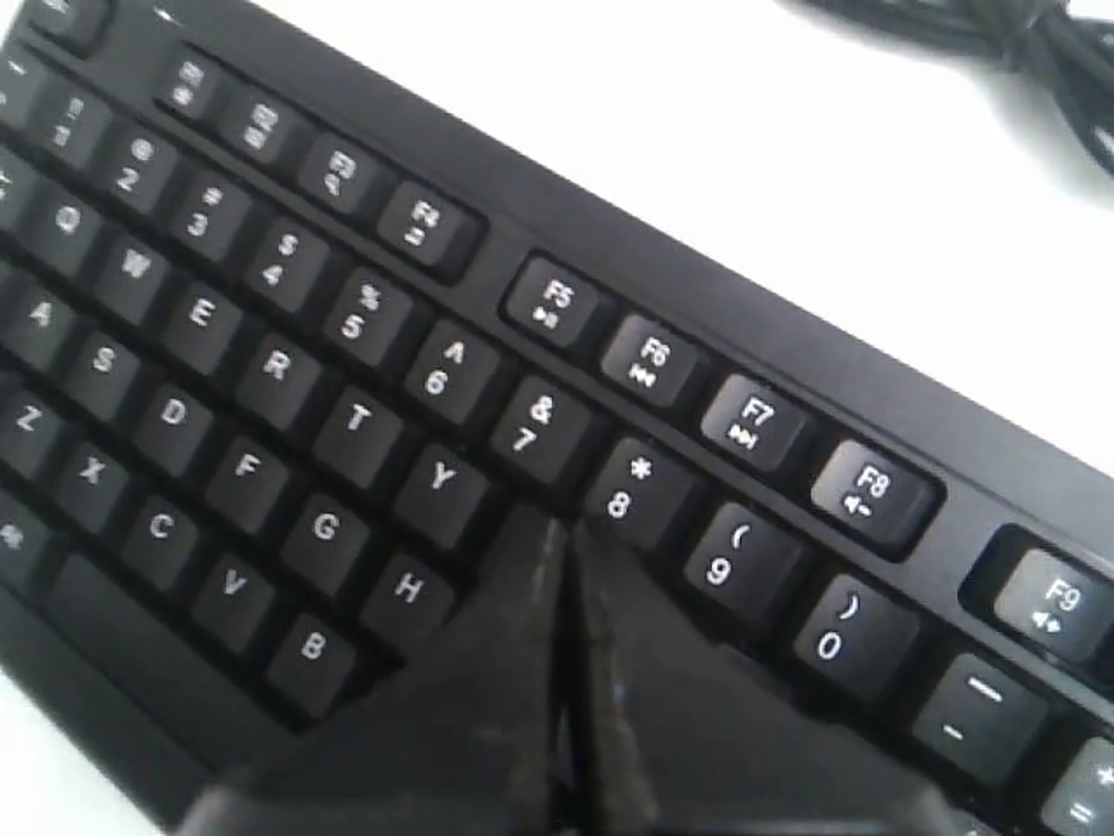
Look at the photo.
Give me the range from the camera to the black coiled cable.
It's 14.1 centimetres away.
